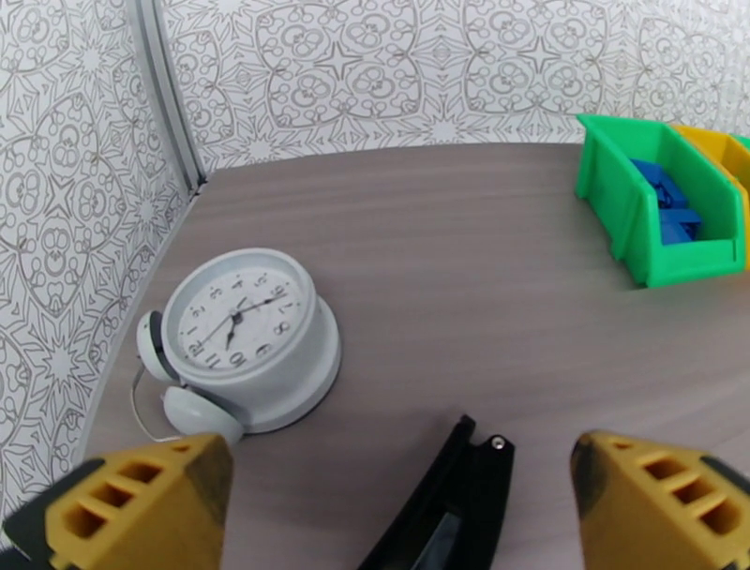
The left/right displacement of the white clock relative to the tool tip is 81 millimeters left.
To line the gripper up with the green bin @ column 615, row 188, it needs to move 187 millimeters right.
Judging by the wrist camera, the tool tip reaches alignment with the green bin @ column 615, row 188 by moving up.
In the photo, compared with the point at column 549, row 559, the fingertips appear higher.
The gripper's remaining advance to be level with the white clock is 110 millimeters.
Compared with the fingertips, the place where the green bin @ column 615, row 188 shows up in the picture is higher.
